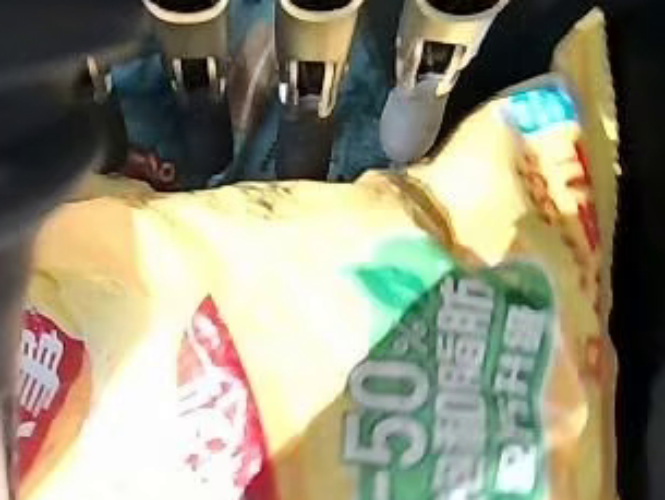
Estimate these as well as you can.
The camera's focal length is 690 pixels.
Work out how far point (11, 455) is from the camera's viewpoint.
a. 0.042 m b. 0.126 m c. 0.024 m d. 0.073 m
d. 0.073 m
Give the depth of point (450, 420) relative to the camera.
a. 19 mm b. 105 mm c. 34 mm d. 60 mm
b. 105 mm
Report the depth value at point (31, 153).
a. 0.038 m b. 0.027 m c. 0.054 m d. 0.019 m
c. 0.054 m
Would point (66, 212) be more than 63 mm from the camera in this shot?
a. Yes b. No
a. Yes
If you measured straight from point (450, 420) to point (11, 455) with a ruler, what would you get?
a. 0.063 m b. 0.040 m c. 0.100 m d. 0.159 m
a. 0.063 m
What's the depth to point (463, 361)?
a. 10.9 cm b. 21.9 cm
a. 10.9 cm
